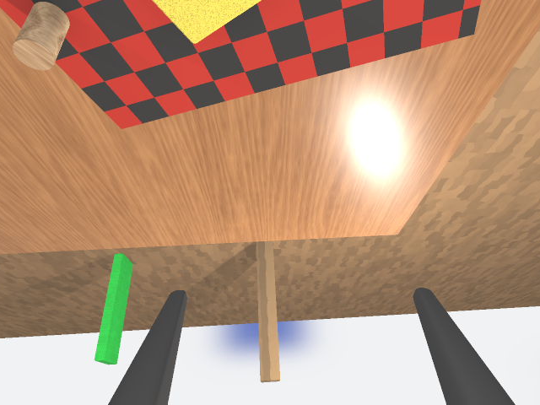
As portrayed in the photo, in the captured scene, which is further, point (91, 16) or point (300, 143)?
point (300, 143)

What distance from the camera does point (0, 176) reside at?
55.3 cm

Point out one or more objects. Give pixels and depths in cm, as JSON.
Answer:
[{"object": "cylinder", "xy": [41, 36], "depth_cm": 30.9}]

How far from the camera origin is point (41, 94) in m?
0.421

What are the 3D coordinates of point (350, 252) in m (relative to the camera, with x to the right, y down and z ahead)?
(0.599, 0.370, 2.595)

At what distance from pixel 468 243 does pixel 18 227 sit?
8.860 ft

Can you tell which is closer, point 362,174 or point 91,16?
point 91,16

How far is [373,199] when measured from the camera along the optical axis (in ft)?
2.172

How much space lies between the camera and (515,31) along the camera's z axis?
0.371m

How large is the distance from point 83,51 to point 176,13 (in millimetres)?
129

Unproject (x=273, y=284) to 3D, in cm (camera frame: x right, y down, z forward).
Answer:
(2.7, 50.3, 216.6)

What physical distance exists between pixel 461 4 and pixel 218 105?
283 millimetres

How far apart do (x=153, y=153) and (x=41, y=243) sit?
0.418 metres

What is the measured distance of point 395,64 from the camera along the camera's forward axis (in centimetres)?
40.2

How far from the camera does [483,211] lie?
6.985 ft

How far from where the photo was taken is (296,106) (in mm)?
453

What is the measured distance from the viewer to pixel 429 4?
342mm
